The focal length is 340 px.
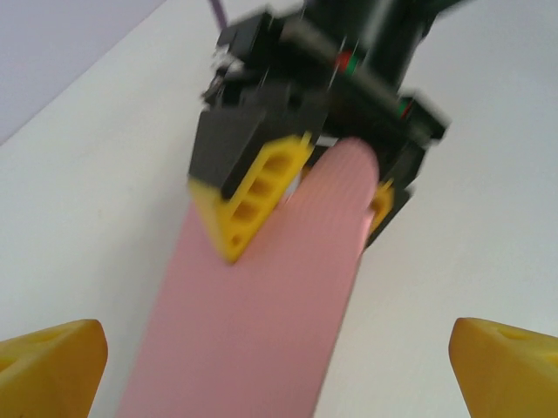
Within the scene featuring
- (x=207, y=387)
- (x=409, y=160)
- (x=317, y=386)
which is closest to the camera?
(x=317, y=386)

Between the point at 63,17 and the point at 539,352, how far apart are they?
1.988 ft

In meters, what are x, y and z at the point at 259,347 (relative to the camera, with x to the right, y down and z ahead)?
(-0.006, 0.051, 0.126)

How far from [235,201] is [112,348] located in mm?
244

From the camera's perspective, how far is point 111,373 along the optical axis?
28.4cm

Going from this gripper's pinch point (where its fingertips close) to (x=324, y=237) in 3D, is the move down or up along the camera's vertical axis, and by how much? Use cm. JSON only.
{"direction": "up", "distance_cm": 2.4}

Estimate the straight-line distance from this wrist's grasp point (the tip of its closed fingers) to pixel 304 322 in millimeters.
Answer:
30

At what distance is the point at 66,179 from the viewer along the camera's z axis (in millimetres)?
410

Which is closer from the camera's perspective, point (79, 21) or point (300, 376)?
point (300, 376)

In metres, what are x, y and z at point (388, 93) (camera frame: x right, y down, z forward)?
(0.048, -0.049, 0.145)

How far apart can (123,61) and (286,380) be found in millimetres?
544

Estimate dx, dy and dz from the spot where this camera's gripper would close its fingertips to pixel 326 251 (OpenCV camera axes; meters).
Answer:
(0.017, -0.019, 0.034)

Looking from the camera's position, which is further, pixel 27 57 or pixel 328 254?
pixel 27 57

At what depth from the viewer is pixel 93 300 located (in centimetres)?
32.1

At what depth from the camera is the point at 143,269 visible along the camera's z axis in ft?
1.08

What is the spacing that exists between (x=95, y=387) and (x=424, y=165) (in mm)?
320

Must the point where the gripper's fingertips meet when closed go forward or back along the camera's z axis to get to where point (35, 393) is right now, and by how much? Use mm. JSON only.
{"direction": "back", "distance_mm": 25}

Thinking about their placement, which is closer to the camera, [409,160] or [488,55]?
[409,160]

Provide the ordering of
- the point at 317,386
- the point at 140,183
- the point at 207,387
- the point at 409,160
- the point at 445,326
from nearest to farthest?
the point at 317,386
the point at 207,387
the point at 409,160
the point at 445,326
the point at 140,183

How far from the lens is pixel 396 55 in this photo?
0.482 ft

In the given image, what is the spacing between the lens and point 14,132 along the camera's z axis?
479 mm

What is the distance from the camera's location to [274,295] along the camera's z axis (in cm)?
12.9

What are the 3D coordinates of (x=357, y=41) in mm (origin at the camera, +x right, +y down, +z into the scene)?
(32, -67, 135)

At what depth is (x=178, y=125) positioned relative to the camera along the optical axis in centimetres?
42.1

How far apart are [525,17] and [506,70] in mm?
96

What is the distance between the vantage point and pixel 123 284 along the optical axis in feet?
1.06

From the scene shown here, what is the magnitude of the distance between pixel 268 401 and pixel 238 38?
14.0 centimetres
